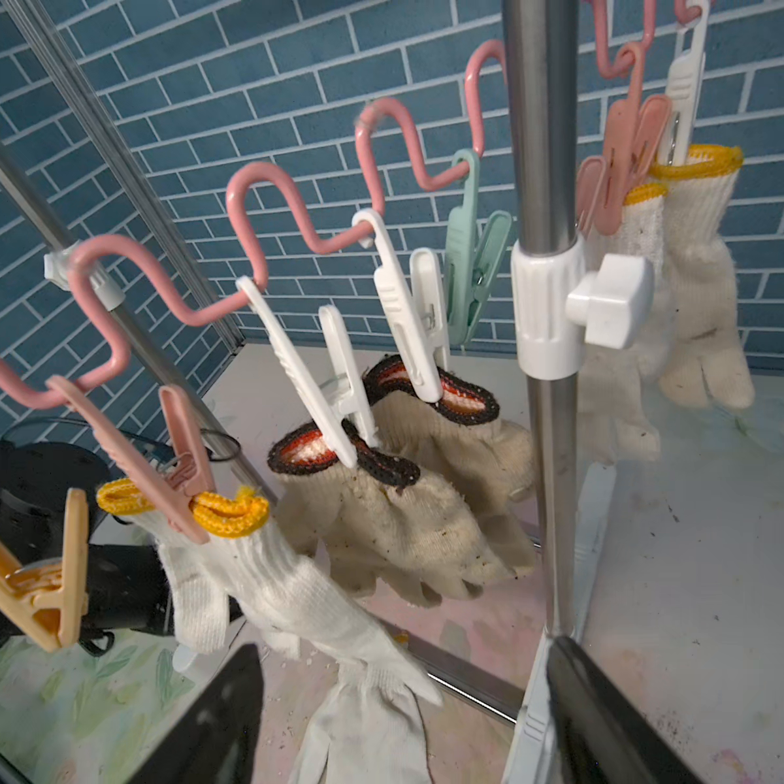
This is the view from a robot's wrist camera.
Prompt: How big is the sideways gap from the hand to the beige clip at (36, 594), and which way? Measure in m. Just the number. Use signs: + is right.
Response: -0.151

Prompt: Give the distance from the end effector fingertips to the white clip at (419, 377). Measure in m. Just the number.
Response: 0.118

Prompt: how much further forward from fingertips to the beige clip at (36, 594)
Measure in m. Just the number.
Response: 0.068

